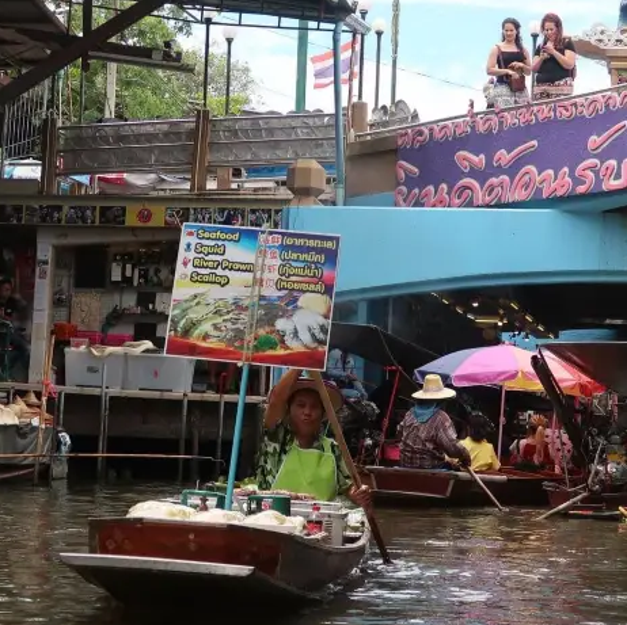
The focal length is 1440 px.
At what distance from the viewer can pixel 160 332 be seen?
23.4 metres

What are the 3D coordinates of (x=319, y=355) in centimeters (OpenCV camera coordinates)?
(4, 27, 907)

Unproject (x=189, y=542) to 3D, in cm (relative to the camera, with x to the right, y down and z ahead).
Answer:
(-65, 120, 758)

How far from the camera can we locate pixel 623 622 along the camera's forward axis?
28.8ft

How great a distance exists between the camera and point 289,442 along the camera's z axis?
31.9 ft

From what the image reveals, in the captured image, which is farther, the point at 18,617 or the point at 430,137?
the point at 430,137

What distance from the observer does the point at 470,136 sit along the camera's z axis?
21331 mm

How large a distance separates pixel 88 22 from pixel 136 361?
5310 mm

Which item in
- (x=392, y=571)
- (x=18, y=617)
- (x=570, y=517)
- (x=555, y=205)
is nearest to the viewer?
(x=18, y=617)

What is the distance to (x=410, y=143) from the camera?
72.8 ft

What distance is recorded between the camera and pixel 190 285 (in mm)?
9082

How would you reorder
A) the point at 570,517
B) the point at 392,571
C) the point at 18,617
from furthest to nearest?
the point at 570,517 → the point at 392,571 → the point at 18,617

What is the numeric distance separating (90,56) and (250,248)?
11085 millimetres

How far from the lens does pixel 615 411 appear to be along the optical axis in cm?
2123

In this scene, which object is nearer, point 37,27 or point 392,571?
point 392,571

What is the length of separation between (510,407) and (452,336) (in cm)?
491

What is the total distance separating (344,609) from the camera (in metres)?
8.86

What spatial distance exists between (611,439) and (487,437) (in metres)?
5.17

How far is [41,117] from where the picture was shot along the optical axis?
2469 centimetres

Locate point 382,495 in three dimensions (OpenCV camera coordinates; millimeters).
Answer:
(844, 2251, 17757)

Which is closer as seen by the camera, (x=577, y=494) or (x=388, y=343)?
(x=577, y=494)

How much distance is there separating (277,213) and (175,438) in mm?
3790

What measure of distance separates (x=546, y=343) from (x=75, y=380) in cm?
694
